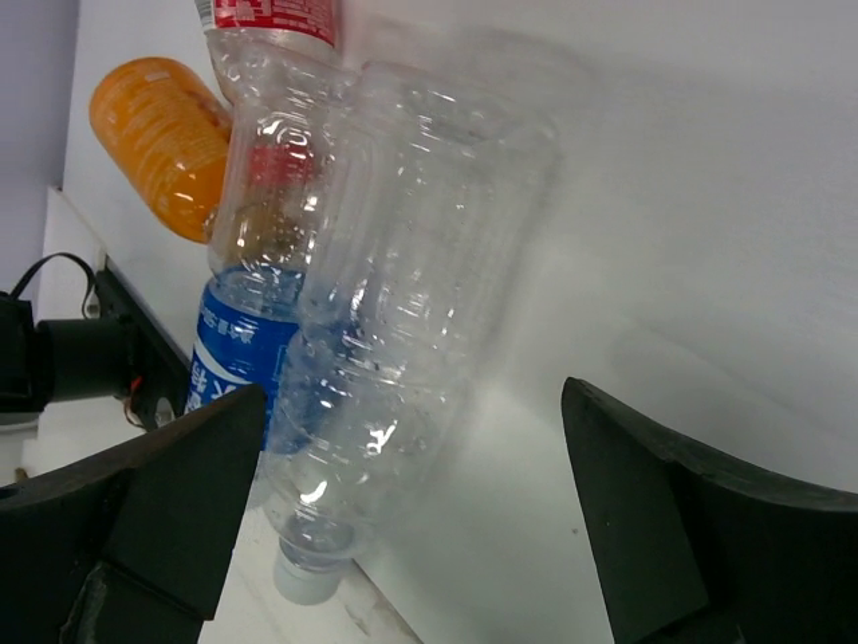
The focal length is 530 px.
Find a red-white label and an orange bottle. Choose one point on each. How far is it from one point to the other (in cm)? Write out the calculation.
Red-white label: pixel (309, 19), depth ~ 22.6 cm
Orange bottle: pixel (158, 121), depth ~ 25.0 cm
Difference in the image plane ~ 8.5 cm
Depth difference = 25.0 - 22.6 = 2.4 cm
Total distance = sqrt(difference in the image plane**2 + depth difference**2) = sqrt(8.5**2 + 2.4**2) = 8.8 cm
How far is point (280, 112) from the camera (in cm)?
19.1
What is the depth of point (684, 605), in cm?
7.9
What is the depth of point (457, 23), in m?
0.20
